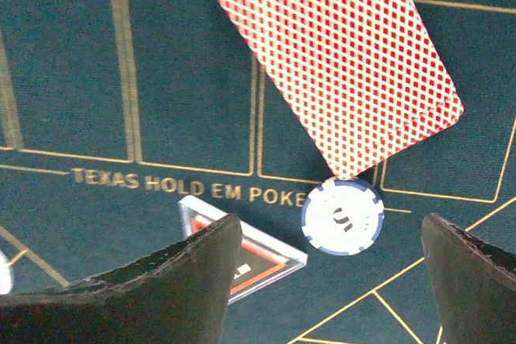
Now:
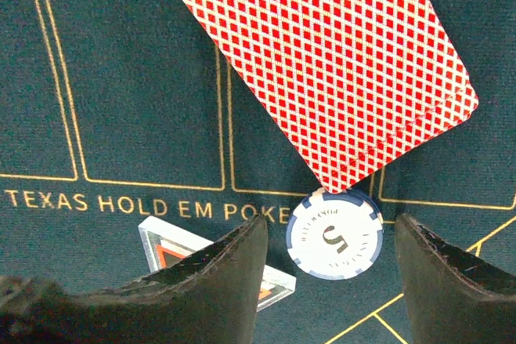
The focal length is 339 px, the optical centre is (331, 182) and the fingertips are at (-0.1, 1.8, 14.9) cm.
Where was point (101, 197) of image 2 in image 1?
[150, 178]
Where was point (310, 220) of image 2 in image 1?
[322, 202]
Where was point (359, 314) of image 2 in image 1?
[360, 290]
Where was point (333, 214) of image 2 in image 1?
[342, 198]
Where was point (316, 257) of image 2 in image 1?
[326, 234]
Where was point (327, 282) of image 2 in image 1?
[334, 258]
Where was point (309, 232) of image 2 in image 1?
[321, 212]
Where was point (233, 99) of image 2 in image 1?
[265, 100]
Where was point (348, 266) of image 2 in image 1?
[353, 244]
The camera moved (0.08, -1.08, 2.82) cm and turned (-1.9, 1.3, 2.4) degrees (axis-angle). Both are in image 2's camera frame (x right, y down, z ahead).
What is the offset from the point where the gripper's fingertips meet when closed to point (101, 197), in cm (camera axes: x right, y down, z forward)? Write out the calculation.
In image 1: (150, 178)
Lens distortion: small
With the camera's turn undone = (150, 178) rotated by (1.9, -1.3, -2.4) degrees = (140, 174)
Shift in x = 140 − 101 = 39 px
Pixels from centre = 140 − 331 = -191 px
Depth = (focal length × move right − pixels from centre × move ahead) ÷ shift = (339 × 0.08 − (-191) × 2.82) ÷ 39 = (27.12 − (-538.62)) ÷ 39 = 565.74 ÷ 39 = 14.5 cm
Right of the camera ≈ -10.0 cm
Down from the camera ≈ 0.7 cm
From the fingertips = (right, down, depth) − fingertips = (-10.0, 0.7, 14.5) − (-0.1, 1.8, 14.9) = (-9.9, -1.1, -0.4) cm
Between the fingers? no
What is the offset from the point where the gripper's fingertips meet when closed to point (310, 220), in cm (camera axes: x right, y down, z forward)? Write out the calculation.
In image 1: (322, 202)
Lens distortion: small
With the camera's turn undone = (322, 202) rotated by (1.9, -1.3, -2.4) degrees = (315, 191)
Shift in y = 191 − 220 = -29 px
Pixels from centre = 191 − 182 = 9 px
Depth = (focal length × move down − pixels from centre × move ahead) ÷ shift = (339 × (-1.08) − 9 × 2.82) ÷ (-29) = (-366.12 − 25.38) ÷ (-29) = -391.5 ÷ (-29) = 13.5 cm
Right of the camera = (x − centre x) × depth ÷ focal length = (310 − 331) × 13.5 ÷ 339 = -0.8 cm
Down from the camera = (y − centre y) × depth ÷ focal length = (220 − 182) × 13.5 ÷ 339 = 1.5 cm
From the fingertips = (right, down, depth) − fingertips = (-0.8, 1.5, 13.5) − (-0.1, 1.8, 14.9) = (-0.7, -0.3, -1.4) cm
Between the fingers? maybe
